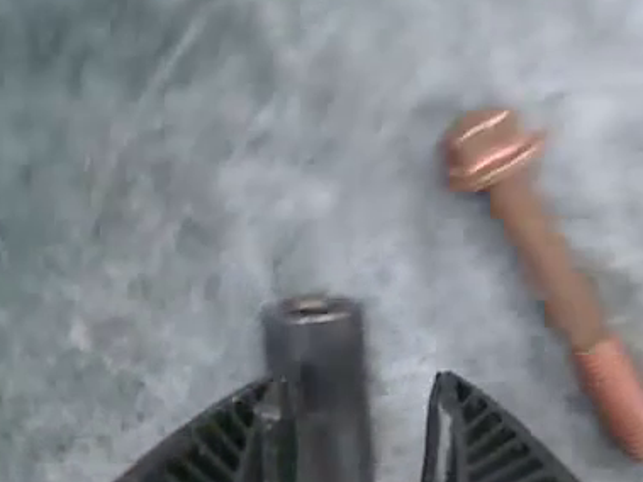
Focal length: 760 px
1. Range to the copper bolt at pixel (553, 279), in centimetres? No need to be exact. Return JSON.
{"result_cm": 14}
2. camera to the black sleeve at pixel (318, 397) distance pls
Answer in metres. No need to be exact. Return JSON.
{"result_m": 0.13}
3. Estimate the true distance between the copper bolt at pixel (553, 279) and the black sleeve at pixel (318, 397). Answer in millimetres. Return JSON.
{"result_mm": 48}
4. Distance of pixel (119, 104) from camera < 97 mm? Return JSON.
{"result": false}
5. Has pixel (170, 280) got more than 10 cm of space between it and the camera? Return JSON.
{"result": true}
